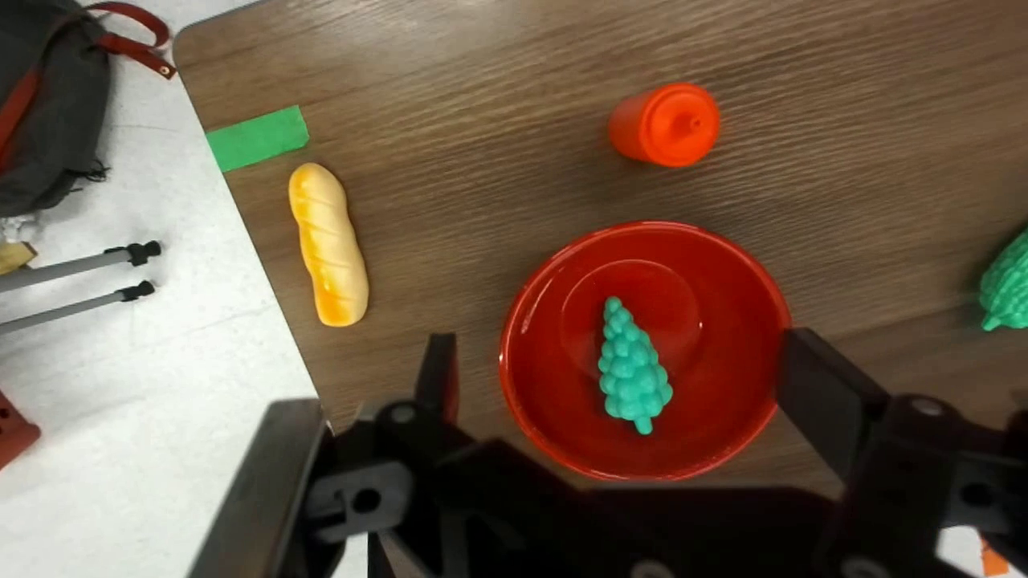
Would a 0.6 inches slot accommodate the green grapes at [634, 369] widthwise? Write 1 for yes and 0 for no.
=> 0
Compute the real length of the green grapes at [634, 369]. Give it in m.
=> 0.094
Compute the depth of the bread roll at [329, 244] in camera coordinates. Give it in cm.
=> 34.9
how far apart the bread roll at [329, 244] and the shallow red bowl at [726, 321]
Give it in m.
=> 0.245
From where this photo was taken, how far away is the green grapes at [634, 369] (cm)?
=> 36.2
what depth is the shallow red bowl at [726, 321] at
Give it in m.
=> 0.365
